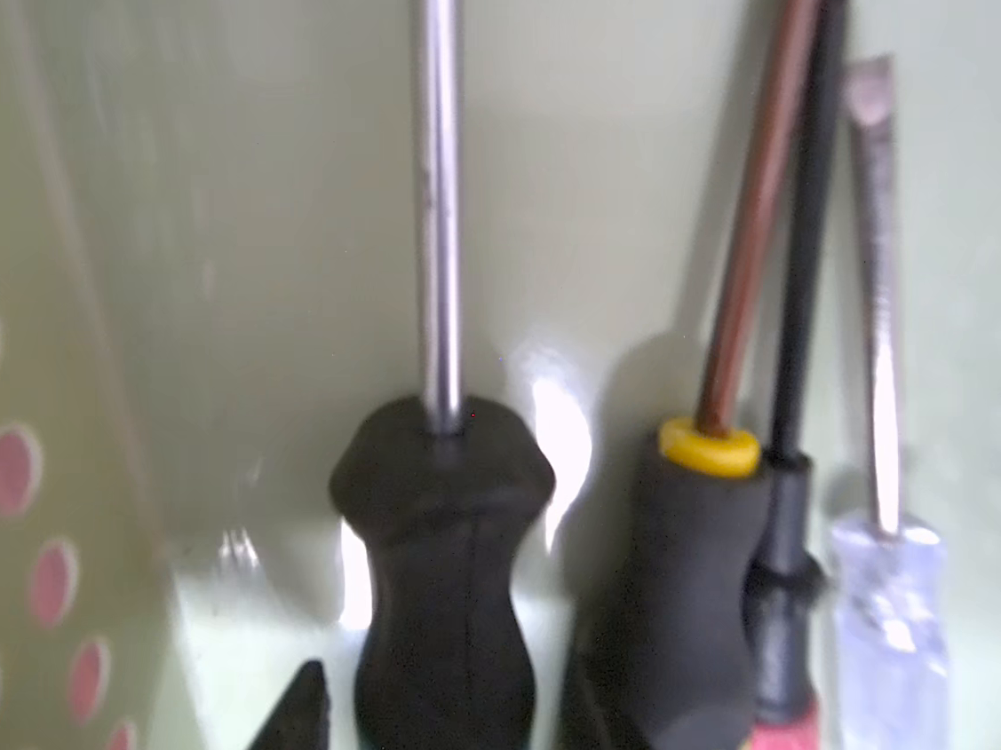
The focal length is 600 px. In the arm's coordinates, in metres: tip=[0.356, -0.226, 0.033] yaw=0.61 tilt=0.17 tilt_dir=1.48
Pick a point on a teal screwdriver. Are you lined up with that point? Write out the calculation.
Teal screwdriver: pixel (443, 473)
Where the gripper would land: (455, 670)
Offset right in the picture ~ -0.002 m
Offset up in the picture ~ 0.037 m
Picture right, in the arm's axes = (cos(yaw), sin(yaw)) = (cos(0.61), sin(0.61)) = (0.820, 0.573)
Picture up, in the arm's axes = (-sin(yaw), cos(yaw)) = (-0.573, 0.820)
Move = offset right * picture right + offset up * picture up = -0.002 * (0.820, 0.573) + 0.037 * (-0.573, 0.820) = (-0.023, 0.029) m
Target = tip + move = (0.356, -0.226) + (-0.023, 0.029) = (0.333, -0.197) m
Length of the move = sqrt((-0.023)**2 + 0.029**2) = 0.037 m
Lined up (within 0.02 m)? 0.037 >= 0.02, so no
